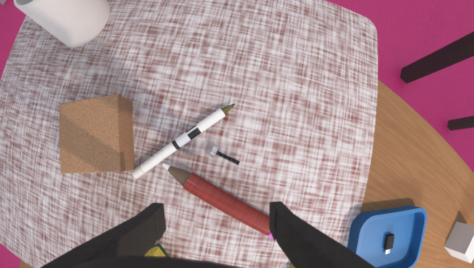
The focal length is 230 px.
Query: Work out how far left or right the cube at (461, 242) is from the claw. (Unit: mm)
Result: My estimate is 367 mm to the right.
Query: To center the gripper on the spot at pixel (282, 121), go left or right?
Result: Easy: right.
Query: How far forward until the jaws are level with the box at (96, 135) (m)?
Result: The box at (96, 135) is 0.040 m ahead.
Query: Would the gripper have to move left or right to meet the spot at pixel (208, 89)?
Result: Left, as far as I can tell.
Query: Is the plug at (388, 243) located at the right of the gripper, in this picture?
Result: Yes.
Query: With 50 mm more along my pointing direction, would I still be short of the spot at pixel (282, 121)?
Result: Yes.
